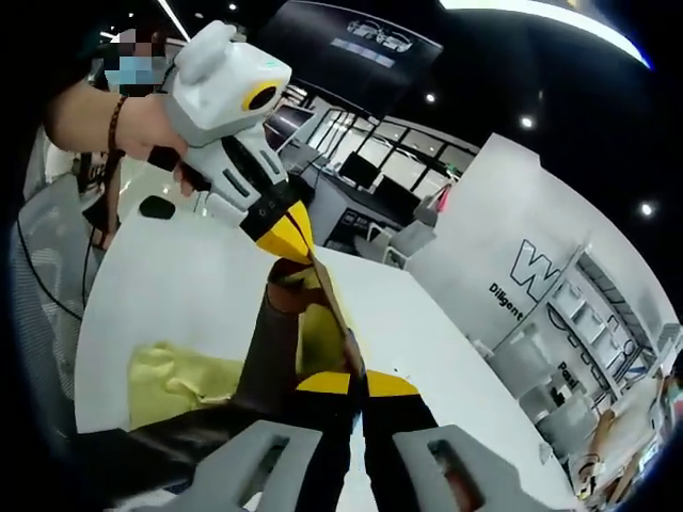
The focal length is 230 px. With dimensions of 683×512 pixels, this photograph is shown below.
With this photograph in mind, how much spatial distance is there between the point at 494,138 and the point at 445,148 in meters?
1.256

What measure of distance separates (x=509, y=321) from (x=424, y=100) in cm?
380.4

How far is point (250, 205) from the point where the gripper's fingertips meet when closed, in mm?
130

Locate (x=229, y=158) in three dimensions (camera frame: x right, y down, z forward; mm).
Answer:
(-96, -84, 140)

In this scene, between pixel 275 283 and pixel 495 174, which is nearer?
pixel 275 283

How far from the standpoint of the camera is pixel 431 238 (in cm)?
210.3

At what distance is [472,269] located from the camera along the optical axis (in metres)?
2.436

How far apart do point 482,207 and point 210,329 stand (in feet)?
9.430

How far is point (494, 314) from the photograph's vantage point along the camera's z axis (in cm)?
217.7

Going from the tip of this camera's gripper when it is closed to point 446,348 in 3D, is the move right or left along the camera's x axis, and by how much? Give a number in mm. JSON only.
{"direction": "right", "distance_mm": 307}

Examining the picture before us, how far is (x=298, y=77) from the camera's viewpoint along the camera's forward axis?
0.484 m

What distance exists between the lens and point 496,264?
2245mm

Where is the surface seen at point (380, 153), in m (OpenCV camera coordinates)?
(0.548, -2.448, 4.384)

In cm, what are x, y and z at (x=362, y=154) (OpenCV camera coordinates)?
(17.0, -259.2, 471.7)

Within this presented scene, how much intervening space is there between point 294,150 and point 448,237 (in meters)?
2.670

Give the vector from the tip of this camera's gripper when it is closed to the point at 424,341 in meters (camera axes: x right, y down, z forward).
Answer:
(0.203, 0.177, 0.522)

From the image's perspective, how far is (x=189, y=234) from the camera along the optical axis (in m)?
0.402

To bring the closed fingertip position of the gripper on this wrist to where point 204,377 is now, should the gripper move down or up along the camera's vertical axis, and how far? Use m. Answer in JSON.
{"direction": "down", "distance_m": 0.076}

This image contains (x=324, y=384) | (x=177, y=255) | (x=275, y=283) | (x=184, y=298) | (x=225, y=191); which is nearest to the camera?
(x=324, y=384)

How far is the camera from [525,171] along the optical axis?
2.002m

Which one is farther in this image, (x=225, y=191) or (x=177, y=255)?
(x=177, y=255)

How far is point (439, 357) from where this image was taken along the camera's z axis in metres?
0.621

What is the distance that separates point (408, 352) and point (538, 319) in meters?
2.270

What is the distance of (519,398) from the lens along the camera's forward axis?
1136 millimetres

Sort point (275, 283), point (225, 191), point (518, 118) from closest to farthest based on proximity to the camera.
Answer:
point (225, 191) < point (275, 283) < point (518, 118)

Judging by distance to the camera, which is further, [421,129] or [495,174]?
[421,129]

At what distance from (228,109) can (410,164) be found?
4.349m
